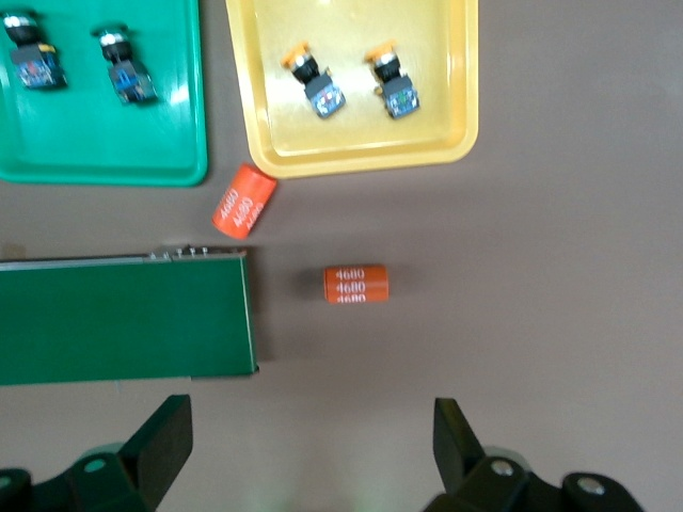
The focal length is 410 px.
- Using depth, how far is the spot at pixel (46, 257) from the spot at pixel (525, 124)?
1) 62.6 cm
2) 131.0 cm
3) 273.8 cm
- 1)
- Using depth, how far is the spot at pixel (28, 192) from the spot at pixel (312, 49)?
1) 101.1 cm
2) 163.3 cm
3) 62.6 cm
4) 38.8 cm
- 4)
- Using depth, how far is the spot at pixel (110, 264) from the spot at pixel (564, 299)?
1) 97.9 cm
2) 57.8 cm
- 2)
